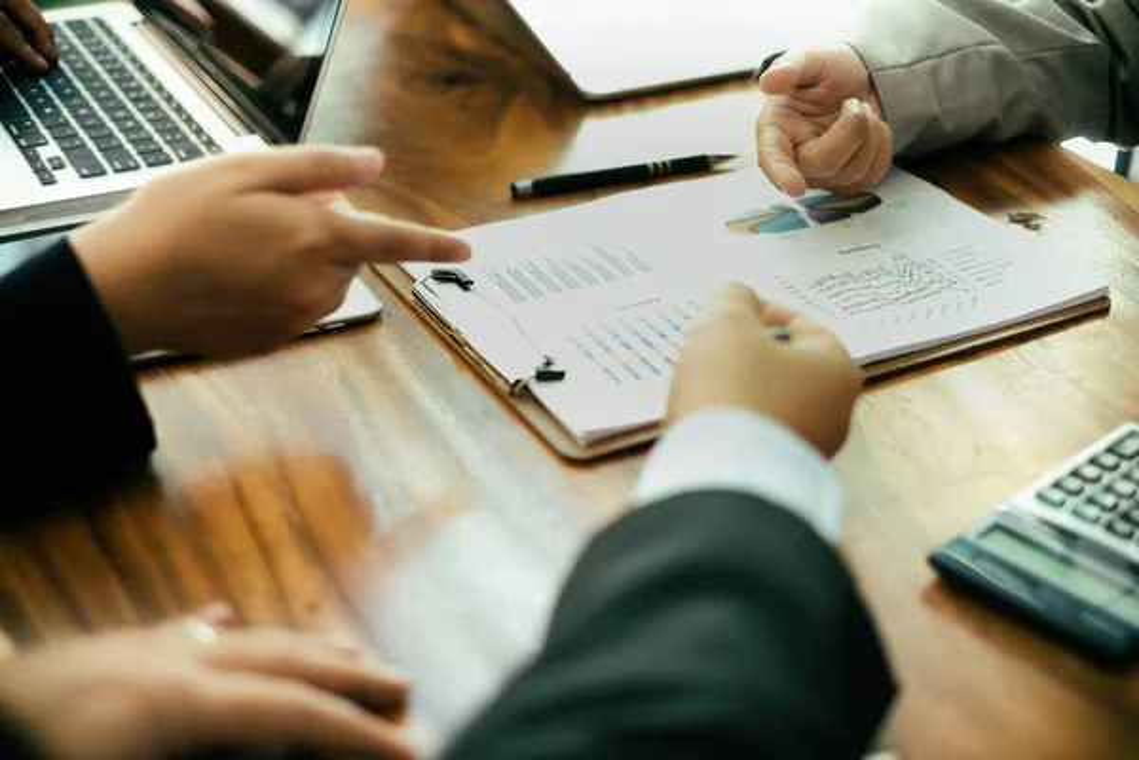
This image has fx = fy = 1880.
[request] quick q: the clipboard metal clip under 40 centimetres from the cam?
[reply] No
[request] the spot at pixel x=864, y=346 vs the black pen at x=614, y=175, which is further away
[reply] The black pen at x=614, y=175 lies farther out.
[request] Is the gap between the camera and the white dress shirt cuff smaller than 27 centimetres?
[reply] No
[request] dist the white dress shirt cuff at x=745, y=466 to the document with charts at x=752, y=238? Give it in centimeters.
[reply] That's roughly 27.4 centimetres.
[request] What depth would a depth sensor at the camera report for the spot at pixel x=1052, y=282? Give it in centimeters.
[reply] Close to 87.6 centimetres.
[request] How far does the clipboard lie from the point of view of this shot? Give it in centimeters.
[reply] About 77.6 centimetres.
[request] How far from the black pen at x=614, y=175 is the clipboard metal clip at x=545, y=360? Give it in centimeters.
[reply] approx 20.0 centimetres
